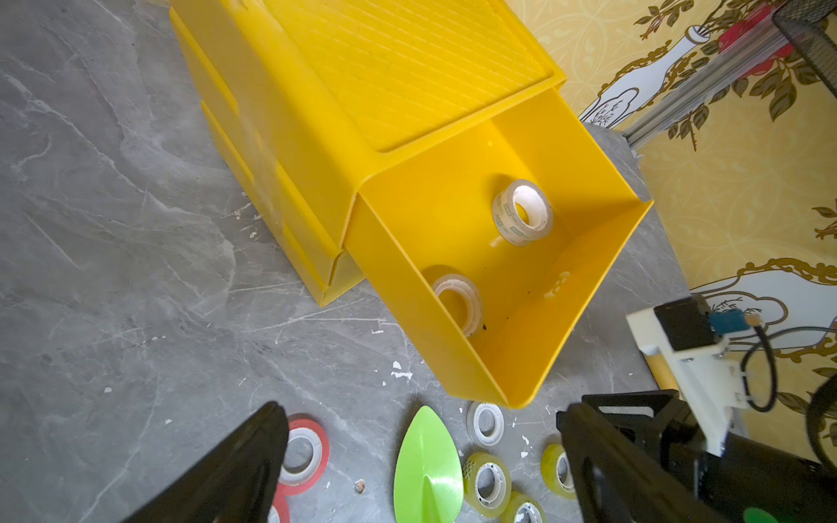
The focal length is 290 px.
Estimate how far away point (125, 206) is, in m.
0.28
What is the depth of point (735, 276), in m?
0.56
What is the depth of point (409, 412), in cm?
30.4
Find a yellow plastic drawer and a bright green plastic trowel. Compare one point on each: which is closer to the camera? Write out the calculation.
Yellow plastic drawer: at (423, 233), depth ≈ 20.4 cm
Bright green plastic trowel: at (428, 469), depth ≈ 28.7 cm
Comparison: 20.4 < 28.7
Closer: yellow plastic drawer
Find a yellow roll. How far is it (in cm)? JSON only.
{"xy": [556, 473], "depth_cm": 32.0}
